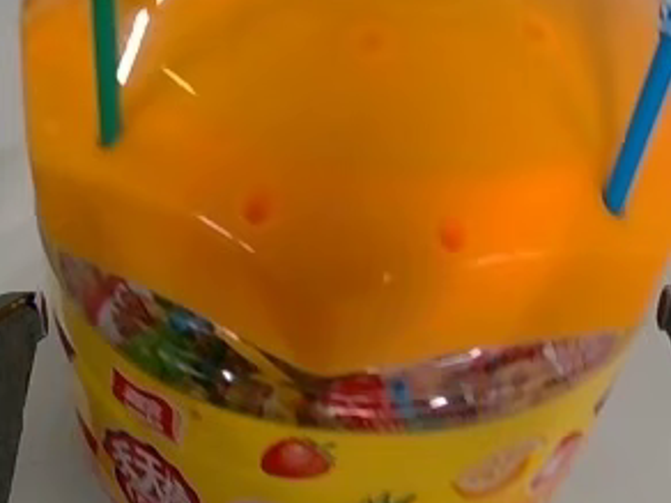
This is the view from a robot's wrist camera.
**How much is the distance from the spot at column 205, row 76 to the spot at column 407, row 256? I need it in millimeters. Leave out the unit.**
44

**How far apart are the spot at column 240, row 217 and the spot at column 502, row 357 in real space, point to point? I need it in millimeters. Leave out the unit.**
47

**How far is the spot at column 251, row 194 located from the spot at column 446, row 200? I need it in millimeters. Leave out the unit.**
28

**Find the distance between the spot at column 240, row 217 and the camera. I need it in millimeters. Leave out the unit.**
132

